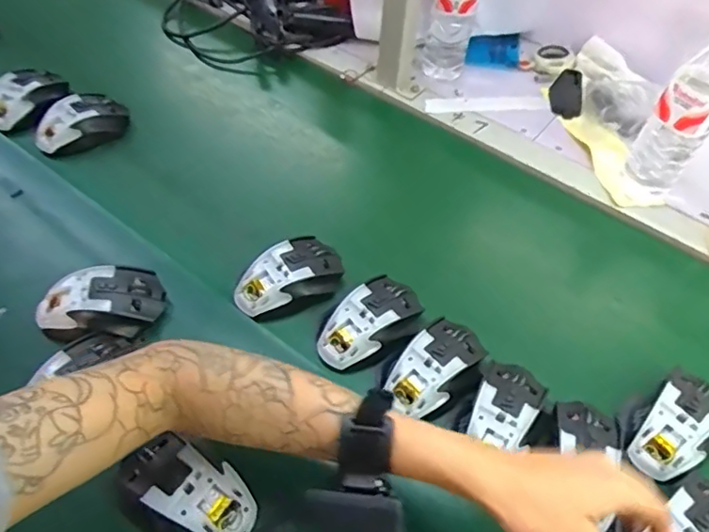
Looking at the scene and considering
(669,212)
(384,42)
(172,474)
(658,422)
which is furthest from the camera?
(384,42)

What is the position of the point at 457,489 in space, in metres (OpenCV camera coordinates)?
(0.066, 0.143, 0.356)

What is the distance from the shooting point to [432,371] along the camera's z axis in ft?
1.679

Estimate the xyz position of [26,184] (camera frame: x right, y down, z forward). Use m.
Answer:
(-0.394, -0.098, 0.667)

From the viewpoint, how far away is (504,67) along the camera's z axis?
878 mm

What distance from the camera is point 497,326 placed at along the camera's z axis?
84.2 cm

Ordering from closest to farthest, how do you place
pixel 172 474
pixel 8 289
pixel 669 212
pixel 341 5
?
pixel 172 474 < pixel 8 289 < pixel 669 212 < pixel 341 5

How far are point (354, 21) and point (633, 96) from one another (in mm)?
419

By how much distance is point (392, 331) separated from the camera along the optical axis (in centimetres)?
54.0

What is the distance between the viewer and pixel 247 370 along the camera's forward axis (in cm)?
38.7

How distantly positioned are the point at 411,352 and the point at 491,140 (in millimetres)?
382

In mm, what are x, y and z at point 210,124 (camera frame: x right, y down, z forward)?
(-187, -183, 717)

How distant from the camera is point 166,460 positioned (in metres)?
0.444

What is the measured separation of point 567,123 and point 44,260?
70.0 centimetres

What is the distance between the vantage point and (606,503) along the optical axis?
345mm

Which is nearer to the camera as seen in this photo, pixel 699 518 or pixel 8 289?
pixel 699 518

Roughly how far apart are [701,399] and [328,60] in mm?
681

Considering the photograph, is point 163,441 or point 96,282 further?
point 96,282

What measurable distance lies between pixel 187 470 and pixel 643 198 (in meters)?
0.621

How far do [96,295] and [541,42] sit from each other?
0.789 metres

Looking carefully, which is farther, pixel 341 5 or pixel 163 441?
pixel 341 5

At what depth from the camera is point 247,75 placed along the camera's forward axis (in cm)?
86.7

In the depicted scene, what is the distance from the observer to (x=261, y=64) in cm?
88.0
